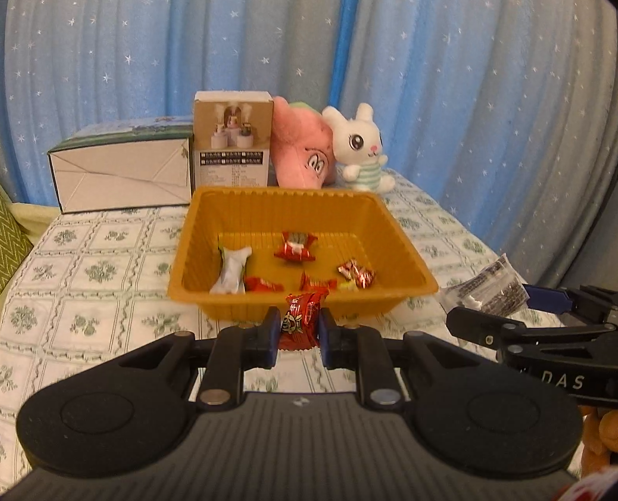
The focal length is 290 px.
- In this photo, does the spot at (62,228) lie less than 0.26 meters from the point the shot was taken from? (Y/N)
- N.
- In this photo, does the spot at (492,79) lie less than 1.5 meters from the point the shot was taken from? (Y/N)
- Y.
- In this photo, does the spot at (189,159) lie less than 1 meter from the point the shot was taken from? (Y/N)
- Y.
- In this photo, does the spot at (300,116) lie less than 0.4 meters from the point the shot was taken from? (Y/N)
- N.
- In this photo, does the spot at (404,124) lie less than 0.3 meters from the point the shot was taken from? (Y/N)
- N.
